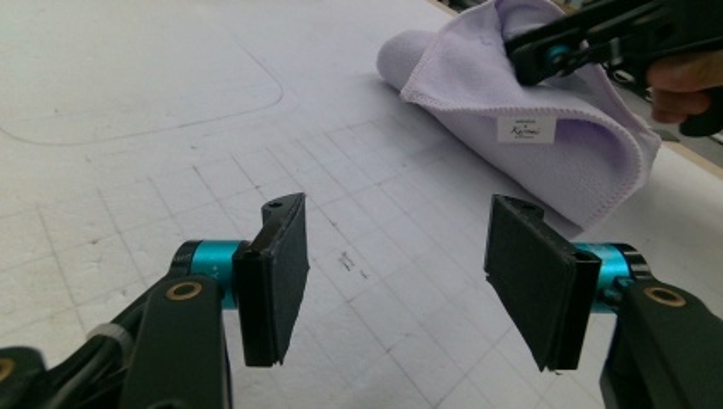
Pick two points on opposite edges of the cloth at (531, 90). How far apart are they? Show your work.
True span ≈ 15.2 cm
Edge pixels: (445, 27), (647, 176)
Span in the image = √((647 − 445)² + (176 − 27)²) = 251 px
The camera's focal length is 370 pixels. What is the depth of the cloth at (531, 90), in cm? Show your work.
Depth = focal length × true span ÷ span in the image = 370 × 15.2 ÷ 251 = 22.4 cm
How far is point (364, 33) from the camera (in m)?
0.356
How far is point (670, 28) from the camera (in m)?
0.197
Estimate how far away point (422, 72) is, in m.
0.233
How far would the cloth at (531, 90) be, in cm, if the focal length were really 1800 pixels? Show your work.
Depth = focal length × true span ÷ span in the image = 1800 × 15.2 ÷ 251 = 109.0 cm
